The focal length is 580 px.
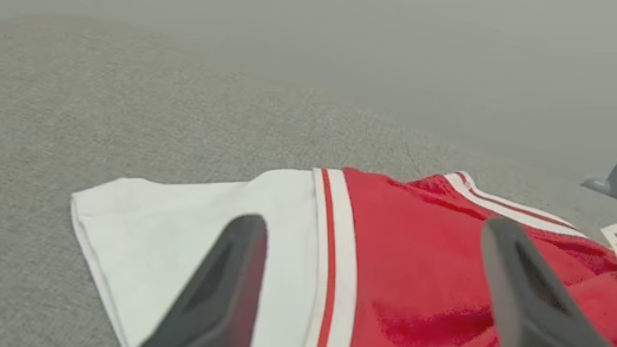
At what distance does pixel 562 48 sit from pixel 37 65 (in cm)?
52.2

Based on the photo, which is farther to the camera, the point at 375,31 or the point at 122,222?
the point at 375,31

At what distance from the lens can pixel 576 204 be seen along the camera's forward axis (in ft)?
1.258

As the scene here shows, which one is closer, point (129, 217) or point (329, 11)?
point (129, 217)

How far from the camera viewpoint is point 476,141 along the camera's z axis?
717 mm

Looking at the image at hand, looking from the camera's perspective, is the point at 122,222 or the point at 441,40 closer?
the point at 122,222

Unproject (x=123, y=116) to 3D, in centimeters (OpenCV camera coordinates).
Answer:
(-10.4, -3.3, 34.8)

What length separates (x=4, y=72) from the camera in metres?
0.373

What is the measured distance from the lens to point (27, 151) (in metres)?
0.304

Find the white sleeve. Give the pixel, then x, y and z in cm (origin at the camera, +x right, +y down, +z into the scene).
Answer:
(171,247), at (-5.8, 3.2, 25.9)

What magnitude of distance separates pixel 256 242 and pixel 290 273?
0.164 meters

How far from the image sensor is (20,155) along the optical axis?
0.300 m

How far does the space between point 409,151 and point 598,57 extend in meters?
0.366

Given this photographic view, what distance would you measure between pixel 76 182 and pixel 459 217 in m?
0.194

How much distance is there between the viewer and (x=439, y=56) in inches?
26.76

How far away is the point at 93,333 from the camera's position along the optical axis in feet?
0.726

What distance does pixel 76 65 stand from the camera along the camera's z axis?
15.55 inches

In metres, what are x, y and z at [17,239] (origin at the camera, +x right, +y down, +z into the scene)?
(-0.119, 0.027, 0.254)
